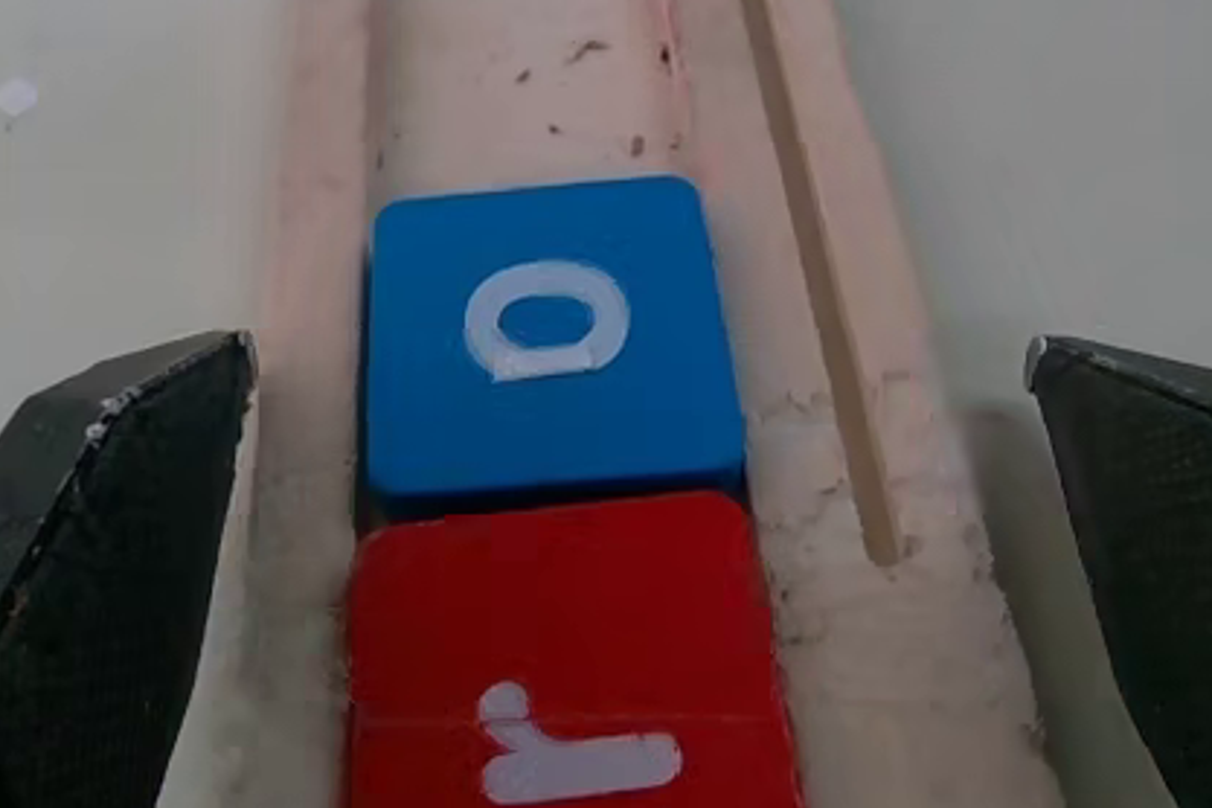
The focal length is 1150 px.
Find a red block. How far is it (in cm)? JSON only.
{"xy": [574, 789], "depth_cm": 7.9}
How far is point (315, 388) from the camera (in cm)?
10.0
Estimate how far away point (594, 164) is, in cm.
11.6
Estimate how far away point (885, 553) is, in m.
0.090
